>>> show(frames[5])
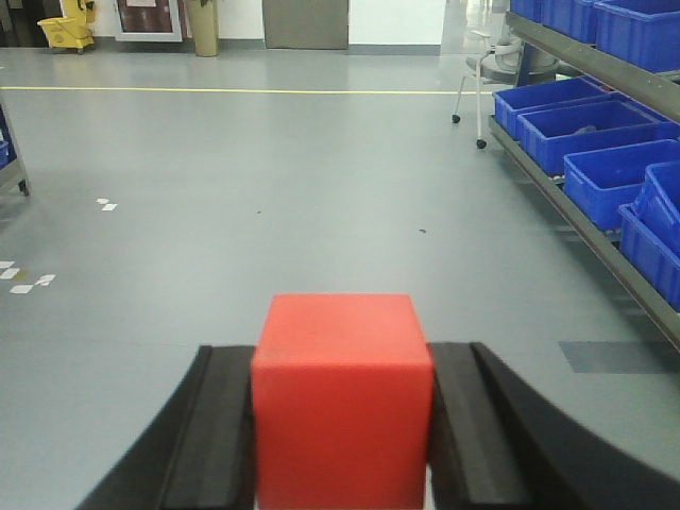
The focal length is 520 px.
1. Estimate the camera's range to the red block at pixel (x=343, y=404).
0.10 metres
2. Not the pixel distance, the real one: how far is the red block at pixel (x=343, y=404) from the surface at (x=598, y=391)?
1.53 metres
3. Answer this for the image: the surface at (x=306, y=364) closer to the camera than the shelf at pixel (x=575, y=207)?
Yes
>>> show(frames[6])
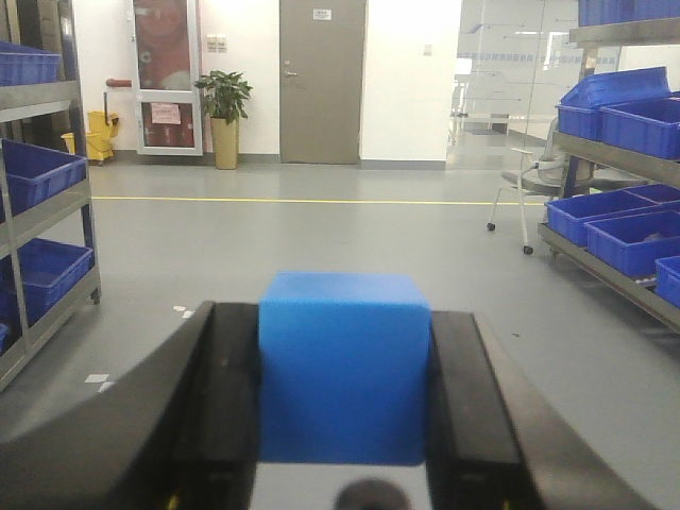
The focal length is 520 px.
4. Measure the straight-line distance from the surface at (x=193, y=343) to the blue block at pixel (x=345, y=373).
0.03 metres
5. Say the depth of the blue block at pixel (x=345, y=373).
0.10 metres
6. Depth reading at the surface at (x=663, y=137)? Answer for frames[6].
2.03 metres
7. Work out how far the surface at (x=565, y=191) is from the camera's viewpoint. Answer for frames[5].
1.96 metres
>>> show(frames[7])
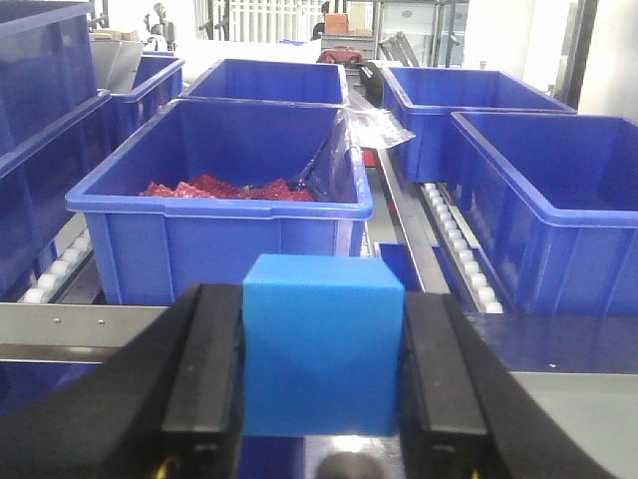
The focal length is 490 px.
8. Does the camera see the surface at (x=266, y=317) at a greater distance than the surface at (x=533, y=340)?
No
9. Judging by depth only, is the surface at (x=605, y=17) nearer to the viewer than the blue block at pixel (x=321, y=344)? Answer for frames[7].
No
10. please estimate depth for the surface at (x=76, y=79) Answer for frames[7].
0.86 metres
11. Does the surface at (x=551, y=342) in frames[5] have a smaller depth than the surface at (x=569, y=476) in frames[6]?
No
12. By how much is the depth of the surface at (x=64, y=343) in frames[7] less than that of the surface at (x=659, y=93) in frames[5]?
0.82 metres
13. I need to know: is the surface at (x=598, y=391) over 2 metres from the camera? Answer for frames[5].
No
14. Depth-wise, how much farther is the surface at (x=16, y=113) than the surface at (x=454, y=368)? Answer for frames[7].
0.61 metres
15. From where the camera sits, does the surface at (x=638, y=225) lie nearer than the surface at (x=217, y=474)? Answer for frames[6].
No
